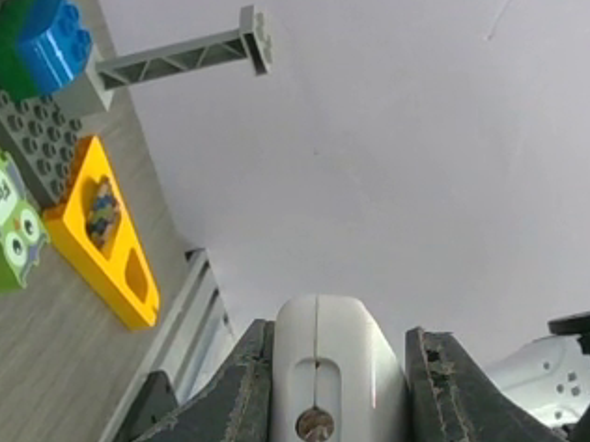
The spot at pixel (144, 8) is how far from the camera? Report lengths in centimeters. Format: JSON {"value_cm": 70.5}
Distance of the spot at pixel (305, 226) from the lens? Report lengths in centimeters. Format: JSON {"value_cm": 76.7}
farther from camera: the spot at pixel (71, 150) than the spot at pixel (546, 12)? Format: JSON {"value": false}
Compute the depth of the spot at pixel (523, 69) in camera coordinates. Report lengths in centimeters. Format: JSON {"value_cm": 70.0}
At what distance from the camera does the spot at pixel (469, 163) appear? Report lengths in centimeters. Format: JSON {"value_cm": 73.2}
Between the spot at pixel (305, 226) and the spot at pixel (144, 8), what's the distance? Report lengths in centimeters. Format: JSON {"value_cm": 23.9}
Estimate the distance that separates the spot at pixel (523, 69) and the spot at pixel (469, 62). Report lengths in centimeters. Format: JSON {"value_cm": 4.9}
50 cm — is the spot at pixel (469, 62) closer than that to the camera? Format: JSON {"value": false}
